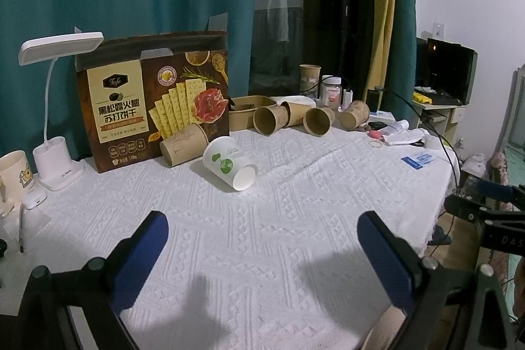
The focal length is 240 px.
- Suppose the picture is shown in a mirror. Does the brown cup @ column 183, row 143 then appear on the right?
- yes
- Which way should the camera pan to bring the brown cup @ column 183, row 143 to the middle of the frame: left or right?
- left
